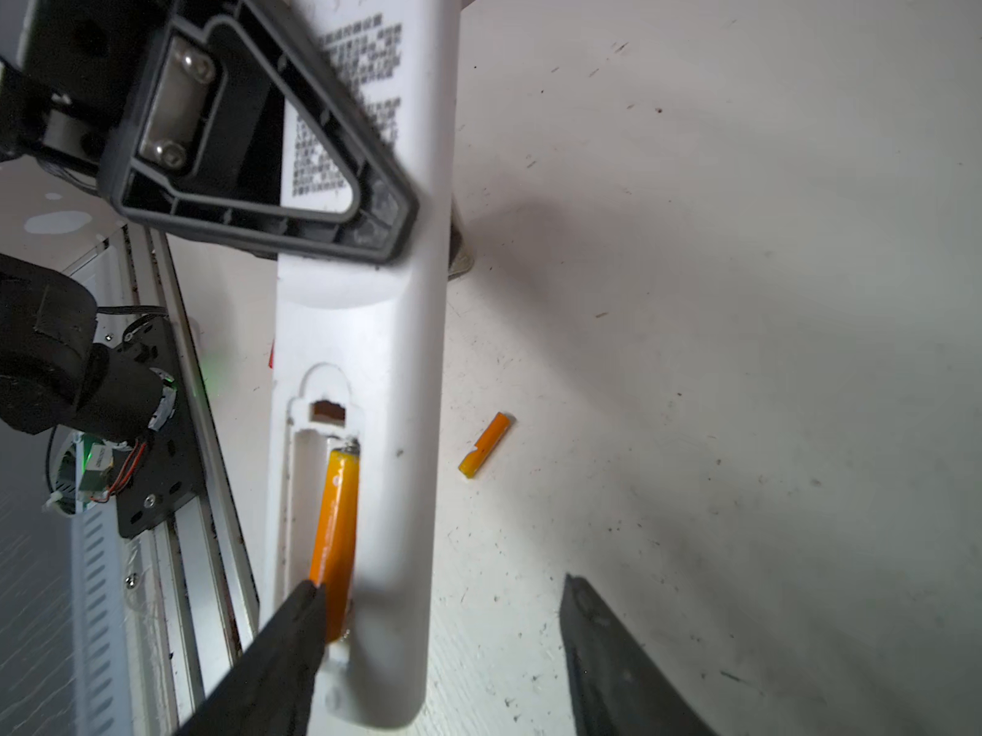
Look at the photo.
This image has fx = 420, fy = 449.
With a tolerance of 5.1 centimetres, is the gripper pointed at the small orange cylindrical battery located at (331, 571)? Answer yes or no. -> yes
